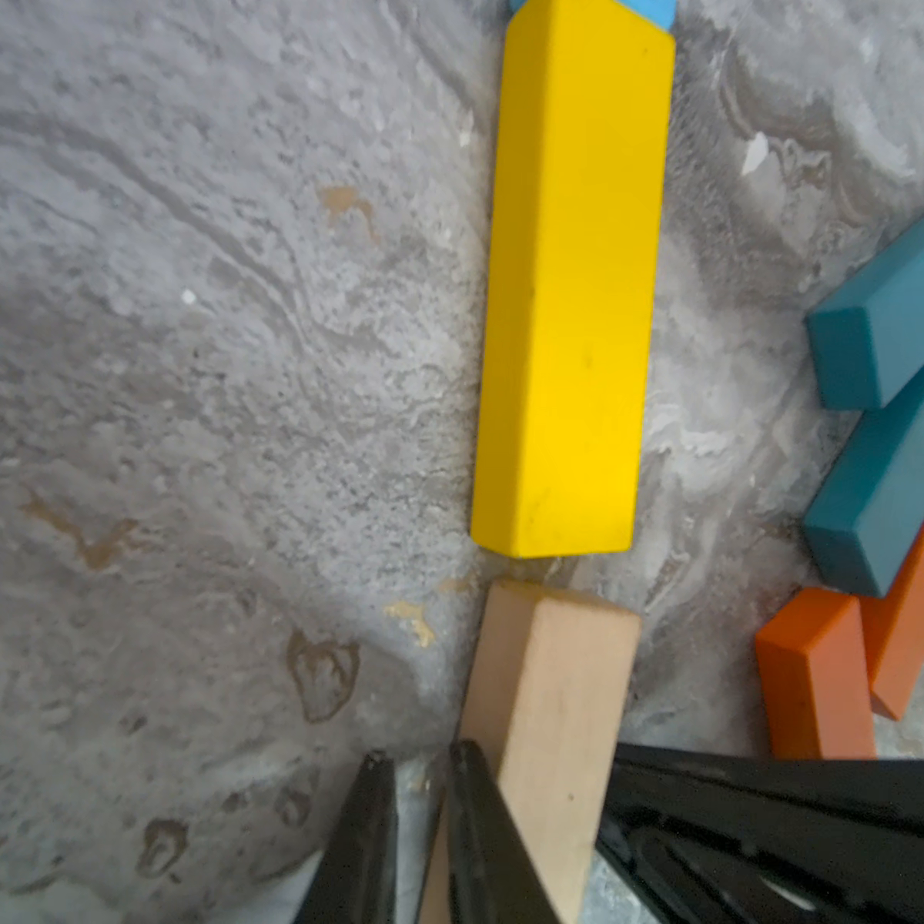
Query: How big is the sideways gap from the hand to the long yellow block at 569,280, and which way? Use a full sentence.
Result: The left/right gap between the gripper fingers and the long yellow block at 569,280 measures 2.4cm to the right.
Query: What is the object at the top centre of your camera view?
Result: It is a long yellow rectangular block, with a bit of something blue behind its top end.
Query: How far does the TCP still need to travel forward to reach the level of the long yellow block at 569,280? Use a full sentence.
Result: The forward offset of the long yellow block at 569,280 from the gripper's fingertips along the gripper's axis is 2.9cm.
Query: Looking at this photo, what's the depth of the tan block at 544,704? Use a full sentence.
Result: In this image, the depth of the tan block at 544,704 is roughly 9.0cm.
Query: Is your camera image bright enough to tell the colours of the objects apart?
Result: Yes, colours are clear
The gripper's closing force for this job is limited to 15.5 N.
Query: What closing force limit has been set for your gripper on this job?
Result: The closing force limit is 15.5 N.
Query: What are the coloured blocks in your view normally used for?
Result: Stacking and building
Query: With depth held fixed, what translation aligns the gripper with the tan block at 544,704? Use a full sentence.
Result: The lateral and vertical move bringing the gripper in line with the tan block at 544,704 is 2.1cm to the right and 1.4cm up.
